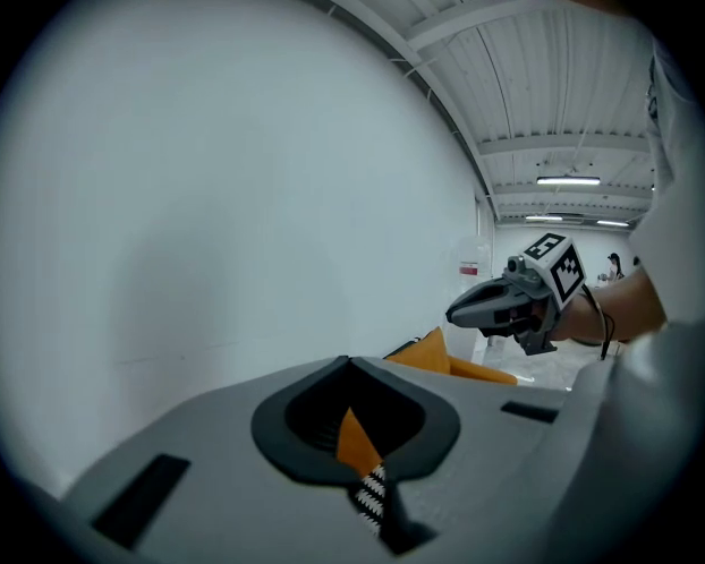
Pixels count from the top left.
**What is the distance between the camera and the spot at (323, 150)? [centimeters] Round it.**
Estimated at 54 cm.

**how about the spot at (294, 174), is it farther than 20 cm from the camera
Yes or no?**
yes

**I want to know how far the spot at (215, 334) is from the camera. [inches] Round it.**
It's roughly 15 in from the lens.

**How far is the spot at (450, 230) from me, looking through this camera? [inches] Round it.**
About 57 in from the camera.

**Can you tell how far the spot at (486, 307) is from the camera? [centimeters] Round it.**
Depth: 18 cm.

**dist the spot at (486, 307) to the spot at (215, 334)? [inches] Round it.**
Roughly 23 in.

